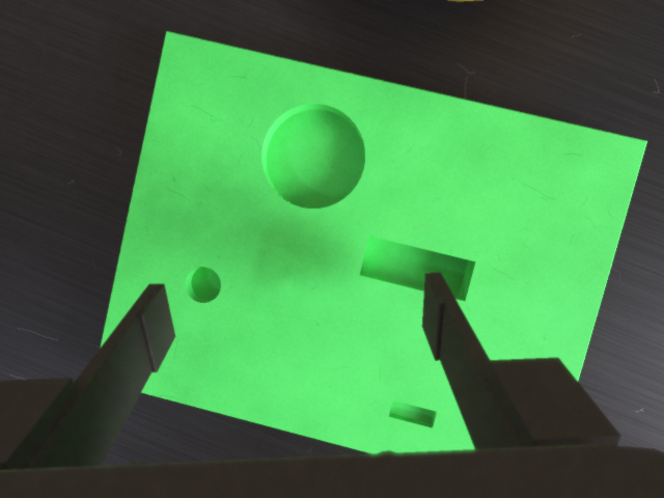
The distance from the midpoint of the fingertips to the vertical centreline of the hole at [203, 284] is 37 millimeters.
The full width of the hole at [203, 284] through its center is 13 millimeters.
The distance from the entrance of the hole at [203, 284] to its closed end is 6 millimeters.
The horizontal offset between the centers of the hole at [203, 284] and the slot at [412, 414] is 88 millimeters.
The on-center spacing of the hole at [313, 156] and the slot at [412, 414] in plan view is 97 millimeters.
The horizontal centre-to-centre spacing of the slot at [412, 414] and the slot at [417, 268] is 52 millimeters.
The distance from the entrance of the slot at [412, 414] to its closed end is 4 millimeters.
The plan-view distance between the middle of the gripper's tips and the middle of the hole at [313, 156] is 48 millimeters.
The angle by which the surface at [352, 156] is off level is 0°.
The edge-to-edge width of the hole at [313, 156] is 36 millimeters.
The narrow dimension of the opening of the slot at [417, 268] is 14 millimeters.
